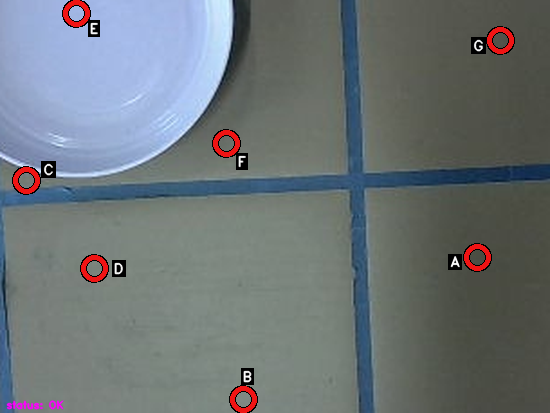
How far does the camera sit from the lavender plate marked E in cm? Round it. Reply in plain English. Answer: The picture puts the lavender plate marked E at a depth of 54 cm.
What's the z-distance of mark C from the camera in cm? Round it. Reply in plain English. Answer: Measured from the camera, mark C is 56 cm away.
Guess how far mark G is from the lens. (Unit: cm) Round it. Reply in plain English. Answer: The z-distance from the camera to mark G is 51 cm.
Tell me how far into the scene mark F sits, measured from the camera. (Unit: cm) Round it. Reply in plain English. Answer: The range from the camera to mark F is 54 cm.
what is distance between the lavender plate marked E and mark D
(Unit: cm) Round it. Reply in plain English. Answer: The lavender plate marked E and mark D sit about 17 cm from each other.
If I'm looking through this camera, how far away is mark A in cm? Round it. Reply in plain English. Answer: The camera depth at mark A is 53 cm.
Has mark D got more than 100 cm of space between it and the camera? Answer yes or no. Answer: No
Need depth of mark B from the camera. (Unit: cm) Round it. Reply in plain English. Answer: The distance between the lens and mark B is 56 cm.
